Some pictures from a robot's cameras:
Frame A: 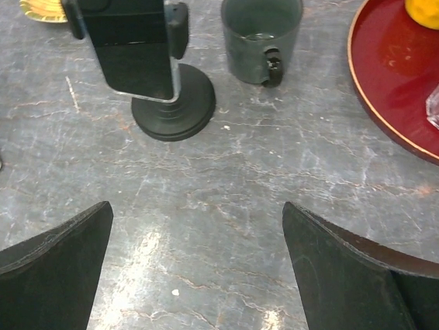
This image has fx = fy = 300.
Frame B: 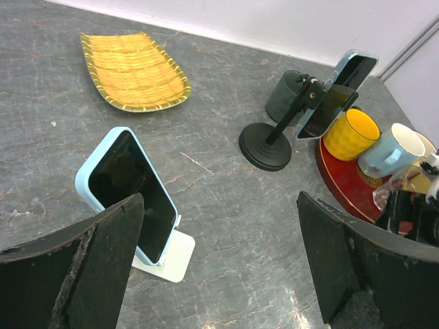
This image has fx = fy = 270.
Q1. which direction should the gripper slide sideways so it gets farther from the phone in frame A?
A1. Right.

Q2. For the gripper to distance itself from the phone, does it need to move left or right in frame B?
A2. Left.

